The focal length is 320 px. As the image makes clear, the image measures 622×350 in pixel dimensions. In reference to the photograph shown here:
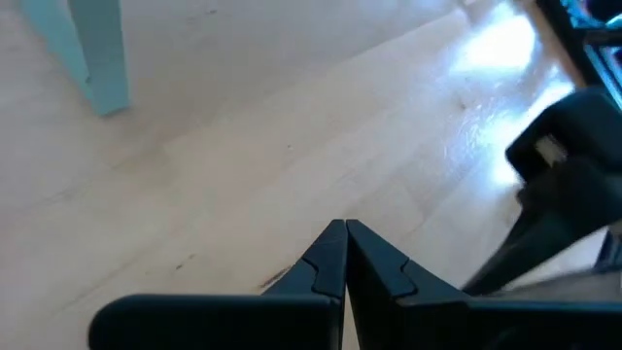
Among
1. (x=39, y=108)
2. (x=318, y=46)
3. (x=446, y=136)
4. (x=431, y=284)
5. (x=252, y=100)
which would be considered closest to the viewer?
(x=431, y=284)

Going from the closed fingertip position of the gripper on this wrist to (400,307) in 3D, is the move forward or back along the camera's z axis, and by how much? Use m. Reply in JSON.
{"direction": "back", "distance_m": 0.055}

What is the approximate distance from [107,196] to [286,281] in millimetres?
135

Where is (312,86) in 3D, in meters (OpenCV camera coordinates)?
(-0.001, -0.069, 0.234)

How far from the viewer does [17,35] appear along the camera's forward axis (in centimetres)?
15.6

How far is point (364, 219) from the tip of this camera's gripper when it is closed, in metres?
0.118

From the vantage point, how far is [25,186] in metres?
0.142

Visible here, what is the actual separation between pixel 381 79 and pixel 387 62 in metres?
0.022

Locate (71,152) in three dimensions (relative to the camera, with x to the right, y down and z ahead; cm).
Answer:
(-12.0, -1.3, 15.4)

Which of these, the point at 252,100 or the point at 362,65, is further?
the point at 362,65

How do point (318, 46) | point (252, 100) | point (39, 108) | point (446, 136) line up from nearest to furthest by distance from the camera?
1. point (39, 108)
2. point (252, 100)
3. point (318, 46)
4. point (446, 136)

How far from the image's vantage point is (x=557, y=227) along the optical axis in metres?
0.137

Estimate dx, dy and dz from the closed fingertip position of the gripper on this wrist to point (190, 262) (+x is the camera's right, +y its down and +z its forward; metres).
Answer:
(-0.076, 0.025, 0.056)

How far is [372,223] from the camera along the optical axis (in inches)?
8.91

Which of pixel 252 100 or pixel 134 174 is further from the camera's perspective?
pixel 252 100

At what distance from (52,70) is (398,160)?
0.228m

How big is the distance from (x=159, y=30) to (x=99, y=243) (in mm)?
129

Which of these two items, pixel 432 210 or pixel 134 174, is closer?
pixel 134 174

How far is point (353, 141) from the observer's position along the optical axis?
23.8 centimetres

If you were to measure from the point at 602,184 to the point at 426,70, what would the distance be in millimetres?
205

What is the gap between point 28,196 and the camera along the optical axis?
0.142 metres

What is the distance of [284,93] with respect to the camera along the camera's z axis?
221 mm

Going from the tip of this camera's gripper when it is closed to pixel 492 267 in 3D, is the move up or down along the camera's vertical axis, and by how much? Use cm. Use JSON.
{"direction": "down", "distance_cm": 2.1}

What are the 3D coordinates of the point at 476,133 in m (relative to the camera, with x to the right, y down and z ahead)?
(0.163, -0.045, 0.314)

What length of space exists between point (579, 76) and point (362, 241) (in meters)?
0.587

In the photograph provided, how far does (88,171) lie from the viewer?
0.508 ft

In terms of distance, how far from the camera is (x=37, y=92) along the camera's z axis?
154 millimetres
